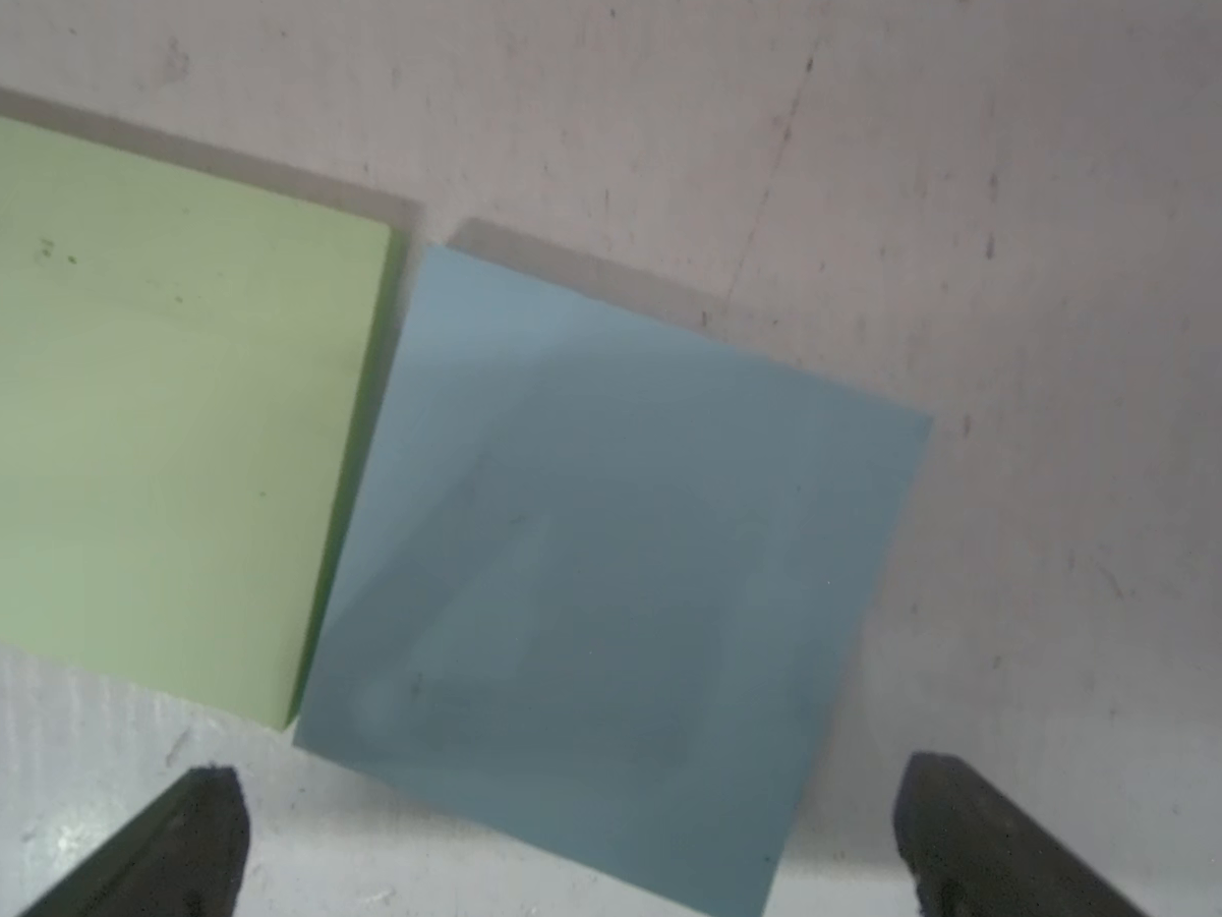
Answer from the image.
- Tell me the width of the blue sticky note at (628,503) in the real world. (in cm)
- 7.3 centimetres
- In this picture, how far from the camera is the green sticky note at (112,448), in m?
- 0.104 metres
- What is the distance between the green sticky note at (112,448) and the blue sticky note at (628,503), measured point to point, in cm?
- 7.9 centimetres
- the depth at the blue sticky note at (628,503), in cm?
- 9.8 centimetres
